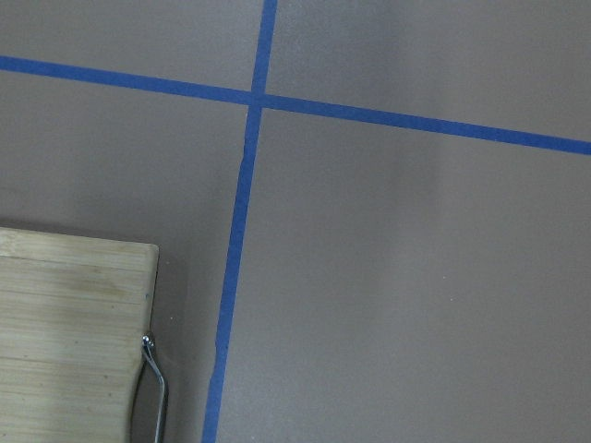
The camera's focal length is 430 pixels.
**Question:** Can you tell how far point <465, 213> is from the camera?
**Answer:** About 13.0 inches

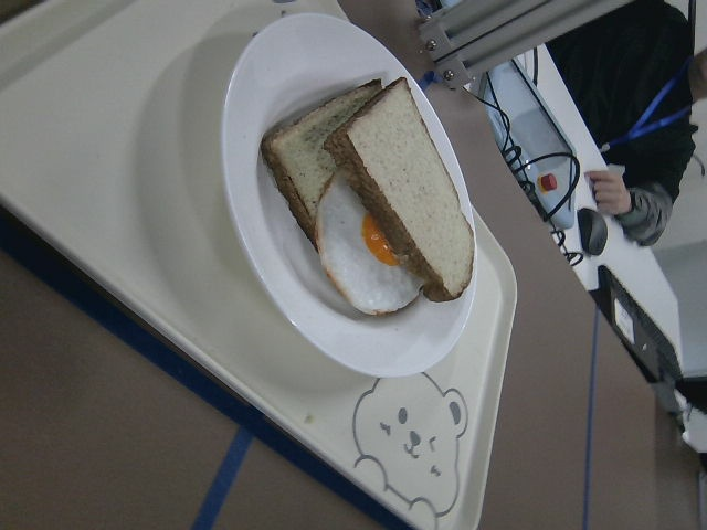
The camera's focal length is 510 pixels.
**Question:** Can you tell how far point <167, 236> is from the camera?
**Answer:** About 9.6 inches

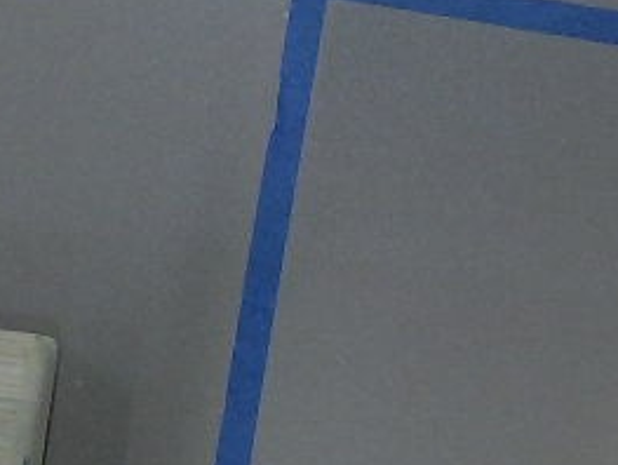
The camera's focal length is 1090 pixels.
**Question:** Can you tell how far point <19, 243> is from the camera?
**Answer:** About 12.8 inches

